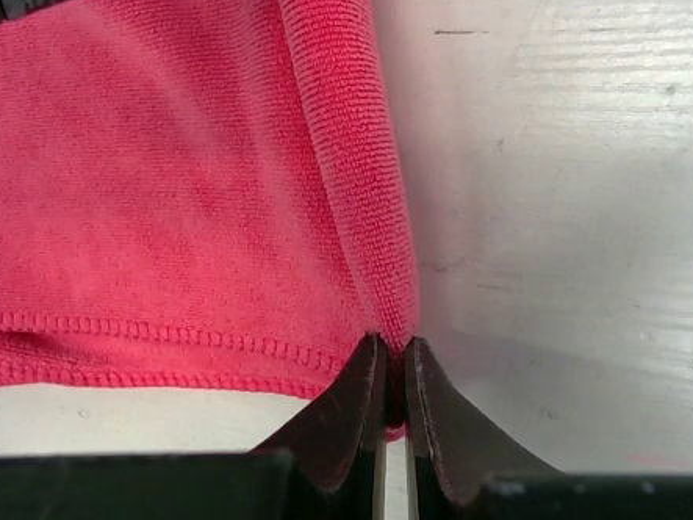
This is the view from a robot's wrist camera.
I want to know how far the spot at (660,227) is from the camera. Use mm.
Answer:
Somewhere near 136 mm.
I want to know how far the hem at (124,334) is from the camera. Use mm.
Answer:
Somewhere near 197 mm.
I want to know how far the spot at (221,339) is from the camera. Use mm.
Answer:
Somewhere near 186 mm.
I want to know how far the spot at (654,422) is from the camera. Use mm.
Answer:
Somewhere near 143 mm.
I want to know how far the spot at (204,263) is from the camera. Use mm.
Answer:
Somewhere near 185 mm.
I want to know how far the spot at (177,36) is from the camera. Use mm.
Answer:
Somewhere near 172 mm.
